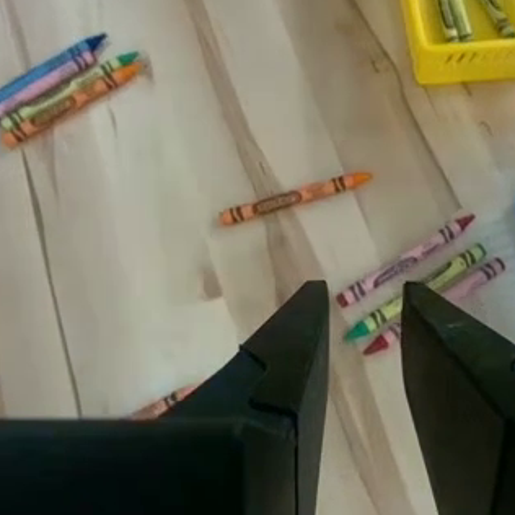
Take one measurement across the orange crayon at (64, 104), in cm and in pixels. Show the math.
Actual size ≈ 9.1 cm
Opposite edges: (3, 140), (139, 62)
Size in pixels = sqrt((139 - 3)^2 + (140 - 62)^2) = 157 px
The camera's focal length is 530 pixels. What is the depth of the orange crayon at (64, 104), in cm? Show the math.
Distance = focal length * actual size / size in pixels = 530 * 9.1 / 157 = 30.7 cm
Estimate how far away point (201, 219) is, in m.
0.302
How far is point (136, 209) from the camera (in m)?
0.302
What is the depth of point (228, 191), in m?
0.308
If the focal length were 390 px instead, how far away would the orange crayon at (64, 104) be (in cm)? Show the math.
Distance = focal length * actual size / size in pixels = 390 * 9.1 / 157 = 22.6 cm
